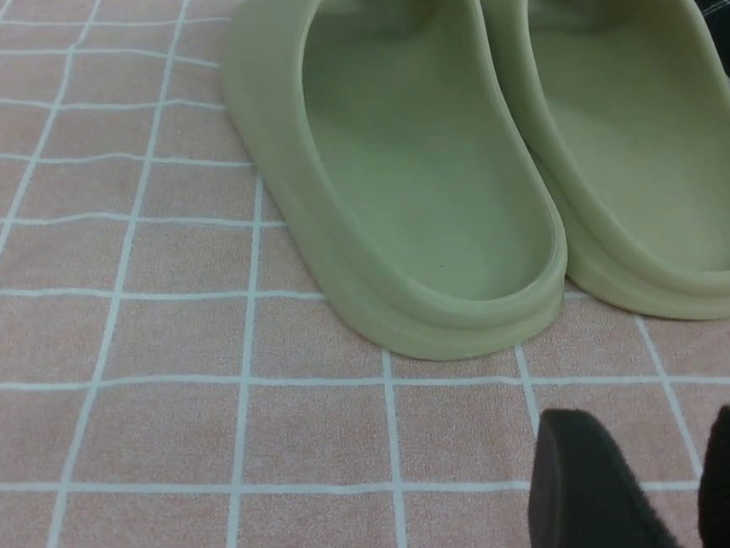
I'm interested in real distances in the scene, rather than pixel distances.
From the spot at pixel (146, 515) to the spot at pixel (298, 316) it is 3.8 inches.
From the viewpoint of this photo, the spot at pixel (71, 72) is 16.8 inches away.
The spot at pixel (390, 539) lies at roughly 9.5 inches from the camera.
The estimated depth of the spot at pixel (206, 271) from the camera is 12.6 inches.
Ranking the spot at pixel (146, 515) and the spot at pixel (298, 316) by depth, the farther comes out as the spot at pixel (298, 316).
When the spot at pixel (74, 58) and the spot at pixel (255, 343) are compared by camera distance, the farther is the spot at pixel (74, 58).
